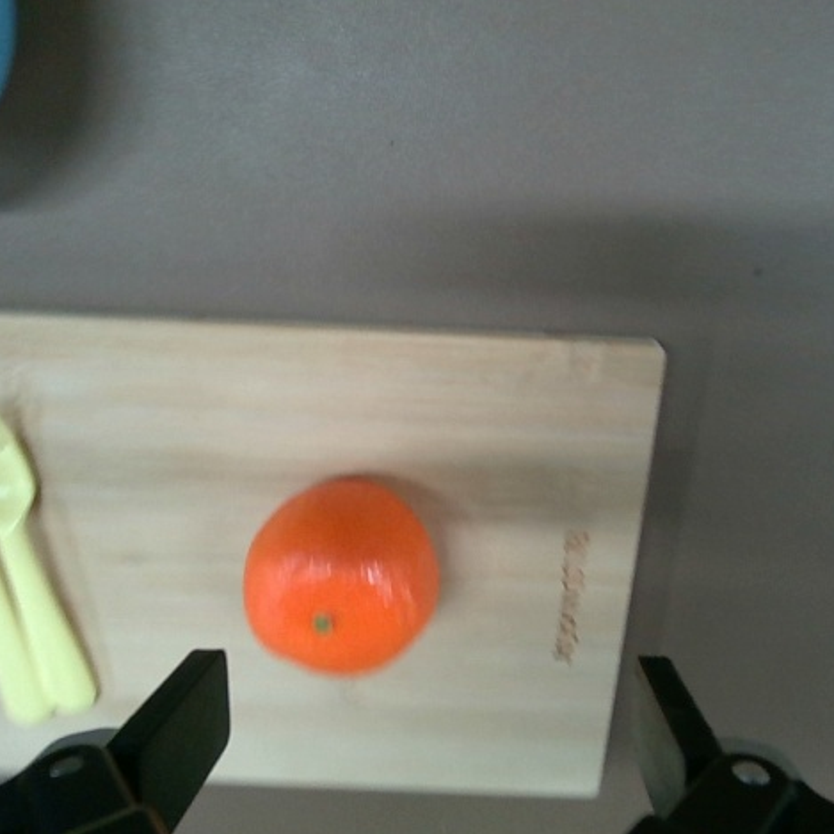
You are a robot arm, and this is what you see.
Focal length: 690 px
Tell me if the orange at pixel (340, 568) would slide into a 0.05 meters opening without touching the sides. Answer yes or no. no
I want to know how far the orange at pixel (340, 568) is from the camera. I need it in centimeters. Around 24.5 centimeters.
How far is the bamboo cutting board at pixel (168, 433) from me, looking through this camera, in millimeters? Maybe 282 millimeters.
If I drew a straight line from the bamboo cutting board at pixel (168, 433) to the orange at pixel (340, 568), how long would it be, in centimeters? roughly 9.9 centimeters
